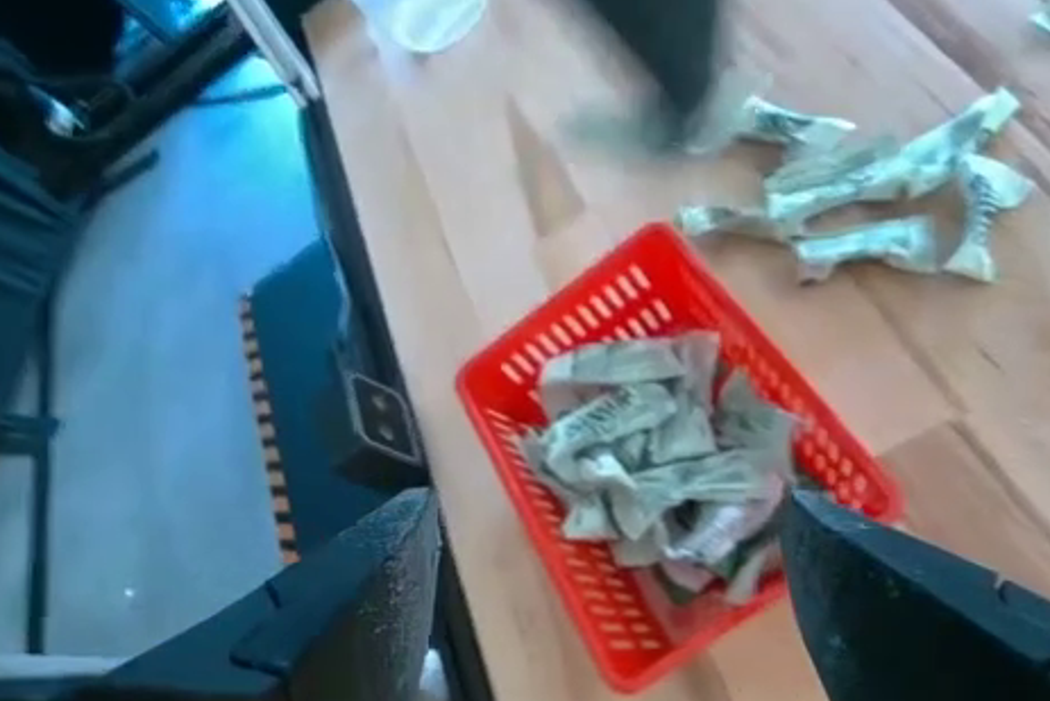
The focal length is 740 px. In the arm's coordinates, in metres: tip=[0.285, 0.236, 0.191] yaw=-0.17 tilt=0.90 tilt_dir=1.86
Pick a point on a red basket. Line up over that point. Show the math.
Red basket: at (645, 296)
Going straight down, the gripper lands at: (844, 637)
Offset right in the picture ~ -0.056 m
Offset up in the picture ~ 0.145 m
Picture right, in the arm's axes = (cos(yaw), sin(yaw)) = (cos(-0.17), sin(-0.17)) = (0.986, -0.169)
Picture up, in the arm's axes = (-sin(yaw), cos(yaw)) = (0.169, 0.986)
Move = offset right * picture right + offset up * picture up = -0.056 * (0.986, -0.169) + 0.145 * (0.169, 0.986) = (-0.031, 0.152) m
New position = tip + move = (0.285, 0.236) + (-0.031, 0.152) = (0.254, 0.388) m
Distance to move = sqrt((-0.031)**2 + 0.152**2) = 0.155 m
Lined up before moving (within 0.02 m)? 0.155 >= 0.02, so no
